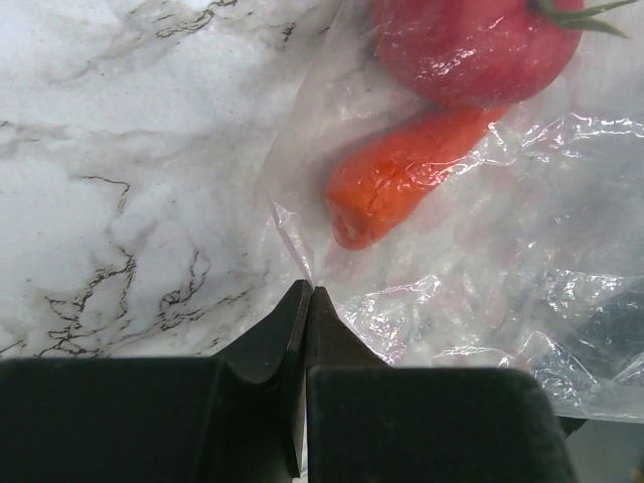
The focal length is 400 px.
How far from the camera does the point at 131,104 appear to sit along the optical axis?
0.131 metres

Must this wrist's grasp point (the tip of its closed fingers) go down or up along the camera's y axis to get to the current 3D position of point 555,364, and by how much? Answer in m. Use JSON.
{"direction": "down", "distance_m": 0.074}

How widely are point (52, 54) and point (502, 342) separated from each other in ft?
0.965

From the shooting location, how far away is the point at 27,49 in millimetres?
113

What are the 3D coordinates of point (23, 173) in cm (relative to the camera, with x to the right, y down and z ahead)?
(-9.3, -2.3, 12.1)

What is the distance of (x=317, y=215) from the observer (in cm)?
17.7

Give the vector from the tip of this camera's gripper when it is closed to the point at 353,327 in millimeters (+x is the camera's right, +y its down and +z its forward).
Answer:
(22, 25, 61)

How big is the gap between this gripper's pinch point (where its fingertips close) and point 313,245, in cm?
3.9

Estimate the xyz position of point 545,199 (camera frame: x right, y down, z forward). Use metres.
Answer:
(0.144, -0.030, 0.255)

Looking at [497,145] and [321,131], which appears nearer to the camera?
[321,131]

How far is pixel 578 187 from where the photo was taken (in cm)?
26.2

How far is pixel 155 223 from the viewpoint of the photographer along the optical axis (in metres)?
0.146

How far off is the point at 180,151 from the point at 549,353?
30.0cm

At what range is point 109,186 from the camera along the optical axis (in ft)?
0.440

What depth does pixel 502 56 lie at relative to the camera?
0.508ft

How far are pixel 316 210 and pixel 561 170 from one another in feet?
0.582

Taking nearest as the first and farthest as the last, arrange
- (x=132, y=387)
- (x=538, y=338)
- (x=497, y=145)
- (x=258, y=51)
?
(x=132, y=387) < (x=258, y=51) < (x=497, y=145) < (x=538, y=338)

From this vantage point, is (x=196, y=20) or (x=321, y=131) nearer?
(x=196, y=20)

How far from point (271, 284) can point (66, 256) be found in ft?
0.262

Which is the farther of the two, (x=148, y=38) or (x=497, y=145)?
(x=497, y=145)

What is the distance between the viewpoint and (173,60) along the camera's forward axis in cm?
13.4

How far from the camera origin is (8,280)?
0.415 ft

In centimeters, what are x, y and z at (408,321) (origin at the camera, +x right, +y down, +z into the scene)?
(4.9, 4.5, 23.4)

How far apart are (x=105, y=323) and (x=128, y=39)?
0.099 m

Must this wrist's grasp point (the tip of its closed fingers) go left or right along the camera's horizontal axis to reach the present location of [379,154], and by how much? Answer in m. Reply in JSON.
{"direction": "right", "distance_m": 0.029}

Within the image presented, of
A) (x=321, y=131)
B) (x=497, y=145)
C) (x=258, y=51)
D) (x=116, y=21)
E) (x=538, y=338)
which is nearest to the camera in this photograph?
(x=116, y=21)

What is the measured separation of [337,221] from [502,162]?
12.5 centimetres
